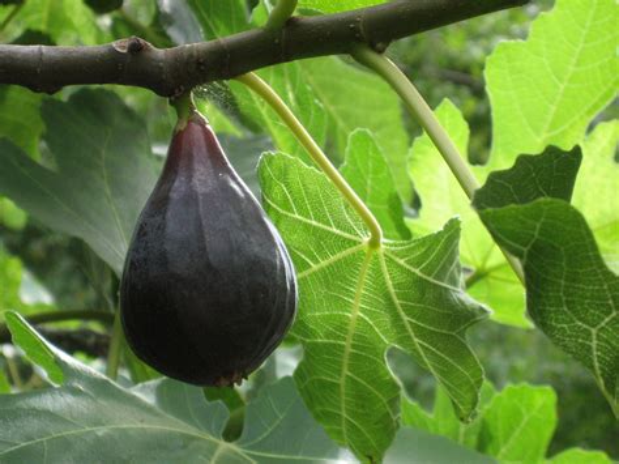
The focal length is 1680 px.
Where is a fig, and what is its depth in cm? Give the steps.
Pixel: (204, 268)
Opposite edges: (191, 109), (212, 383)
Size in the image = sqrt((212 - 191)^2 + (383 - 109)^2) = 275 px
True size: about 6.8 cm
Depth = focal length * true size / size in the image = 1680 * 6.8 / 275 = 41.5 cm
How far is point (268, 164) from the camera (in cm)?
48.1
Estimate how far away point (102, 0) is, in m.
0.609
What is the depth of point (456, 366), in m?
0.485
